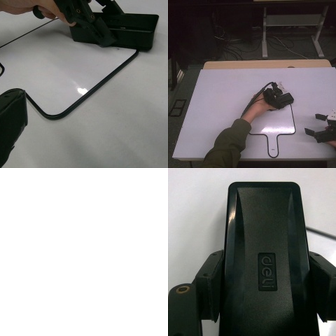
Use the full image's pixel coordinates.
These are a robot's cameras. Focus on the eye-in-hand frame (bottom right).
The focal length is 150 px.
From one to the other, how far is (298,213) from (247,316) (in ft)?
0.206

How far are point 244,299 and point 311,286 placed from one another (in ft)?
0.112

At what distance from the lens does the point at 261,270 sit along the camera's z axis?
0.251ft

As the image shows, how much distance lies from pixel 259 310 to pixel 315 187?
0.129 metres

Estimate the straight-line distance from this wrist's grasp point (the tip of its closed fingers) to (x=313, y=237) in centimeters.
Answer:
4.7

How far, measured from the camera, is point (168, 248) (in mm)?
127

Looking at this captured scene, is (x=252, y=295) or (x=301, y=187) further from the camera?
(x=301, y=187)

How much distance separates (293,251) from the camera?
0.264ft

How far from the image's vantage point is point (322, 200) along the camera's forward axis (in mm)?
139

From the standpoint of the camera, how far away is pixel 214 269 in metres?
0.070

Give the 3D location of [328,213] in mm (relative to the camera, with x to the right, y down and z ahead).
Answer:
(68, -34, 134)

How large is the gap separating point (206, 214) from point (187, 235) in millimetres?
25

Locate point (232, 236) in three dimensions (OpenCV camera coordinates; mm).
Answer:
(-10, -9, 82)

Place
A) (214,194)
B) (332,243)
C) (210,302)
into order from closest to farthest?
(210,302), (332,243), (214,194)

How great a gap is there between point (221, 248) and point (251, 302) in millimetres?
66

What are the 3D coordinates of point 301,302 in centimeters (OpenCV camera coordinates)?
(2.3, 2.4, 7.2)

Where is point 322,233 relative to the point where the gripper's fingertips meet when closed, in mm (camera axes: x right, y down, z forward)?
(49, -23, 12)

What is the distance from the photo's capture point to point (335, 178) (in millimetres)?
147

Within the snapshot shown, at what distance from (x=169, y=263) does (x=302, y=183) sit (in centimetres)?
14.0

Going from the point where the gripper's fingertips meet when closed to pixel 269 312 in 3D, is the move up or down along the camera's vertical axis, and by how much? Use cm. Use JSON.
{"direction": "down", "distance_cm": 2.0}

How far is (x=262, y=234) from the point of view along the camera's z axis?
0.272 ft

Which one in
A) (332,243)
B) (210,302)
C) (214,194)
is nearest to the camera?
(210,302)

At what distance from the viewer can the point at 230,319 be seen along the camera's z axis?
0.068 meters

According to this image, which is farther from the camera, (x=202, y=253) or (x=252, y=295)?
(x=202, y=253)

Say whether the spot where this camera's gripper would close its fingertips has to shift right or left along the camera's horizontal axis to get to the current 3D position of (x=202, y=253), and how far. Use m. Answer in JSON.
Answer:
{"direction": "left", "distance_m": 0.049}

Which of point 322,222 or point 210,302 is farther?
point 322,222

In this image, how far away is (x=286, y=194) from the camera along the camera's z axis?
9.3 cm
